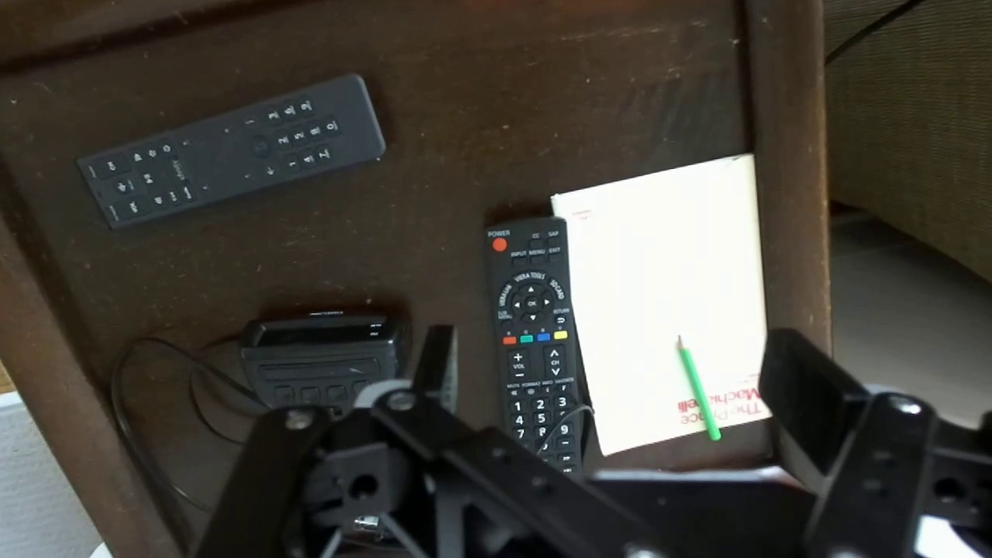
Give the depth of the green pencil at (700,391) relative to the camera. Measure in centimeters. 38.0 centimeters
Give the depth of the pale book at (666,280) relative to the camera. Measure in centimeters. 36.3 centimeters
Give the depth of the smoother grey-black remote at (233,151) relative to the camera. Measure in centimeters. 32.8 centimeters
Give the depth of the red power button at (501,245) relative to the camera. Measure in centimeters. 33.6 centimeters
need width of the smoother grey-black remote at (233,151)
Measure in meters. 0.045 meters
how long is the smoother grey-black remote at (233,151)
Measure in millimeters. 176 millimeters
